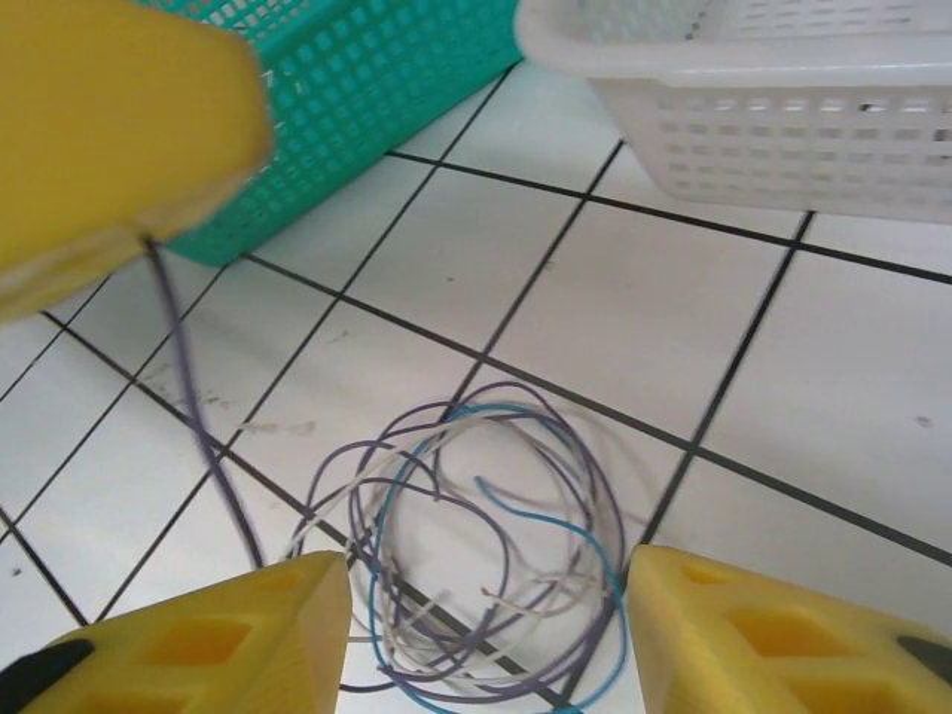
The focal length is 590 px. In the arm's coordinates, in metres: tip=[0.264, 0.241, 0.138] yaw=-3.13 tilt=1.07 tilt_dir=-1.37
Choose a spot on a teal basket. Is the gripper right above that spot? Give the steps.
Teal basket: at (362, 73)
Where the gripper would land: (614, 664)
Gap right in the image: about -0.082 m
Gap up in the image: about 0.275 m
Image right, in the arm's axes = (cos(yaw), sin(yaw)) = (cos(-3.13), sin(-3.13)) = (-1.000, -0.012)
Image up, in the arm's axes = (-sin(yaw), cos(yaw)) = (0.012, -1.000)
Move = gap right * image right + gap up * image up = -0.082 * (-1.000, -0.012) + 0.275 * (0.012, -1.000) = (0.085, -0.274) m
New position = tip + move = (0.264, 0.241) + (0.085, -0.274) = (0.349, -0.033) m
Length of the move = sqrt(0.085^2 + (-0.274)^2) = 0.287 m
Lined up (within 0.02 m)? 0.287 >= 0.02, so no
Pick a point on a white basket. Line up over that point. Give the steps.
White basket: at (754, 103)
Where the gripper would land: (614, 664)
Gap right in the image: about 0.078 m
Gap up in the image: about 0.147 m
Image right, in the arm's axes = (cos(yaw), sin(yaw)) = (cos(-3.13), sin(-3.13)) = (-1.000, -0.012)
Image up, in the arm's axes = (-sin(yaw), cos(yaw)) = (0.012, -1.000)
Move = gap right * image right + gap up * image up = 0.078 * (-1.000, -0.012) + 0.147 * (0.012, -1.000) = (-0.076, -0.148) m
New position = tip + move = (0.264, 0.241) + (-0.076, -0.148) = (0.188, 0.093) m
Length of the move = sqrt((-0.076)^2 + (-0.148)^2) = 0.166 m
Lined up already (within 0.02 m)? 0.166 >= 0.02, so no
